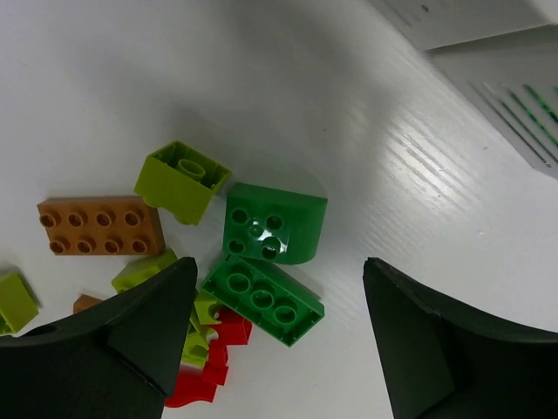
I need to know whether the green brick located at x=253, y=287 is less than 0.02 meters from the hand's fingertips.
no
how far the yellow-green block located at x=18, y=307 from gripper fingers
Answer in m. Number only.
0.174
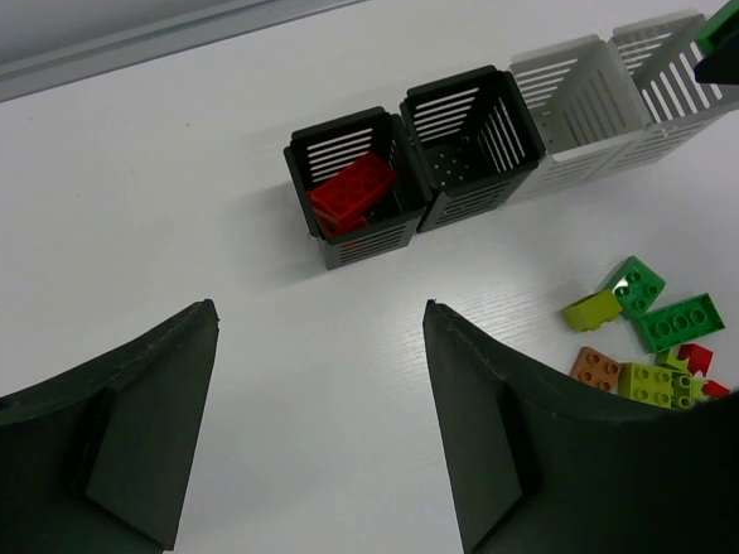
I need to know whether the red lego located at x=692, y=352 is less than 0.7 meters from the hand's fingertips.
yes
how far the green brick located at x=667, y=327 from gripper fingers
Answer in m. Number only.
0.381
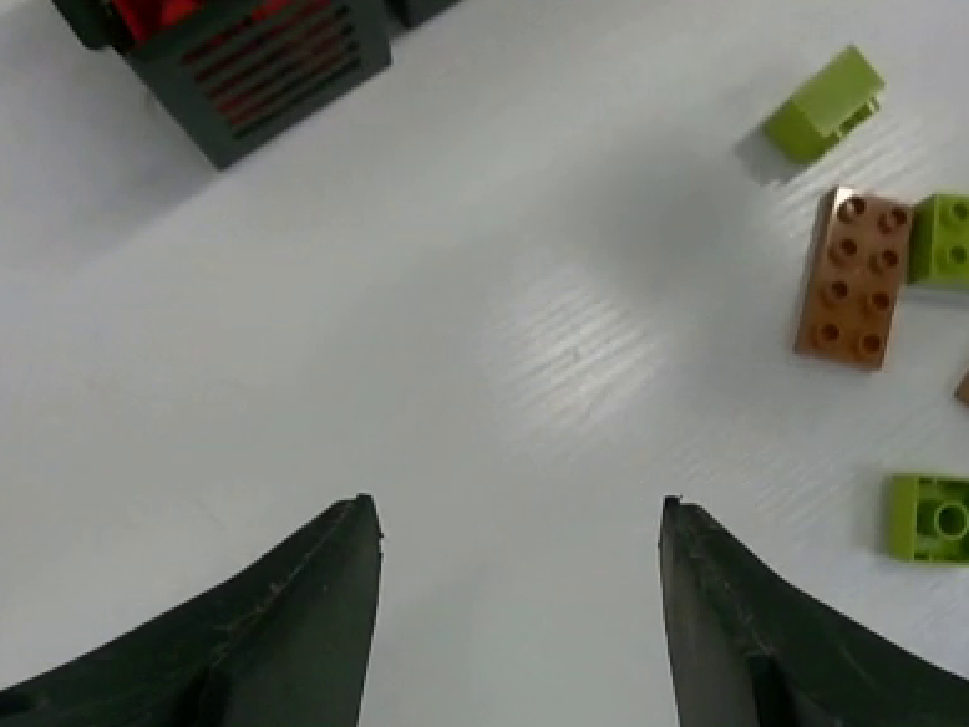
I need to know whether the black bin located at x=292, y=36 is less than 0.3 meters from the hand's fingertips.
yes
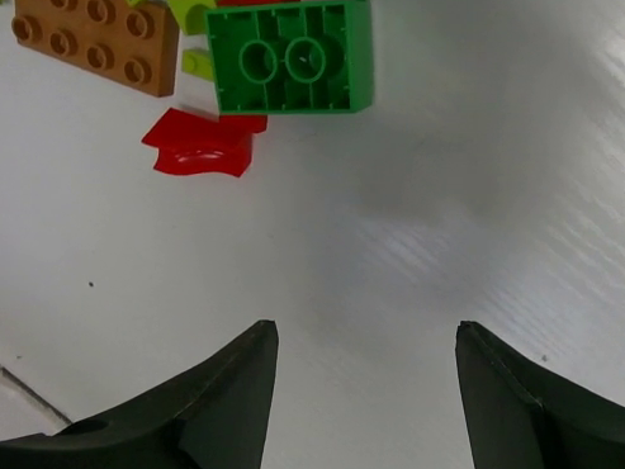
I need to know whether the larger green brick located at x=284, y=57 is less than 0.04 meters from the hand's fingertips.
no
